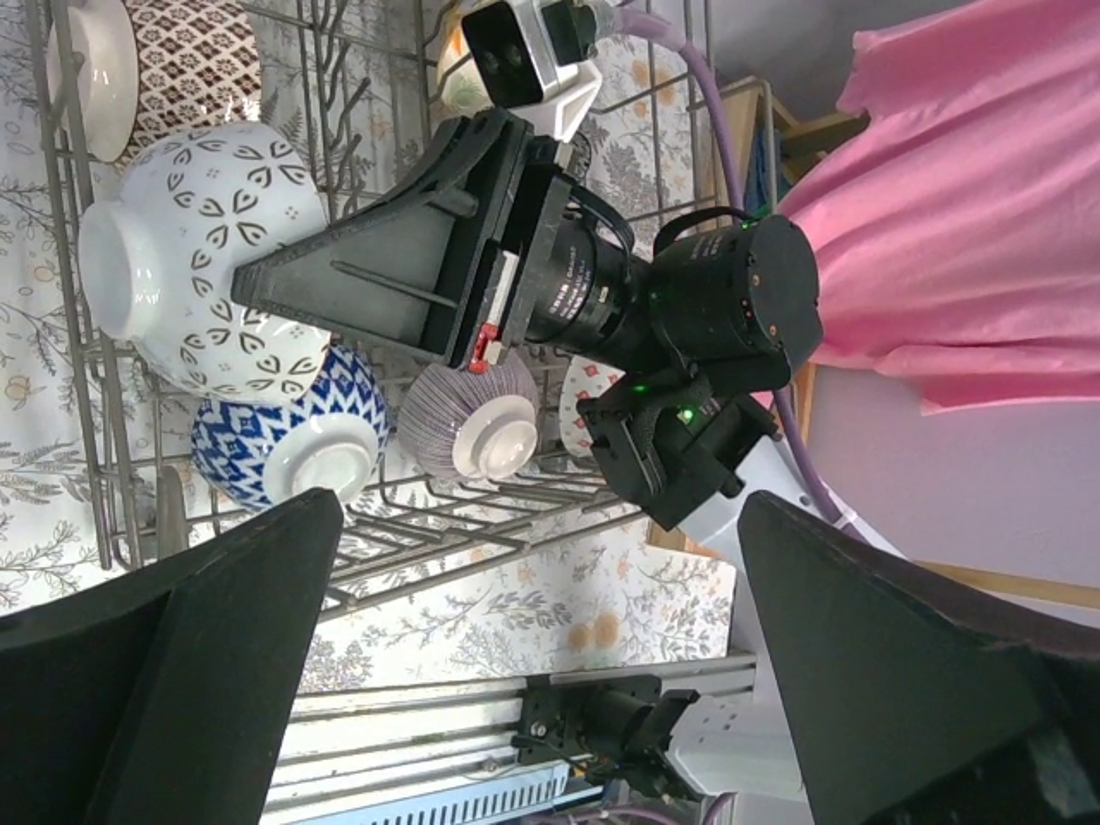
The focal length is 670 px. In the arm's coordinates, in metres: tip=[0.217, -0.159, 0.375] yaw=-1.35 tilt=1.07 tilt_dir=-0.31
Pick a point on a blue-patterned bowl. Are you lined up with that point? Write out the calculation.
Blue-patterned bowl: pixel (262, 454)
Spot straight below the gripper: (150, 441)
Offset right in the image ≈ 0.027 m
Offset up in the image ≈ -0.003 m
Image right, in the arm's axes = (cos(yaw), sin(yaw)) = (cos(-1.35), sin(-1.35)) = (0.219, -0.976)
Image up, in the arm's axes = (-sin(yaw), cos(yaw)) = (0.976, 0.219)
Move = offset right × image right + offset up × image up = 0.027 × (0.219, -0.976) + (-0.003) × (0.976, 0.219) = (0.003, -0.027) m
Target = tip + move = (0.217, -0.159) + (0.003, -0.027) = (0.220, -0.186) m
Length of the move = √(0.003² + (-0.027)²) = 0.027 m
Lined up (within 0.02 m)? 0.027 ≥ 0.02, so no
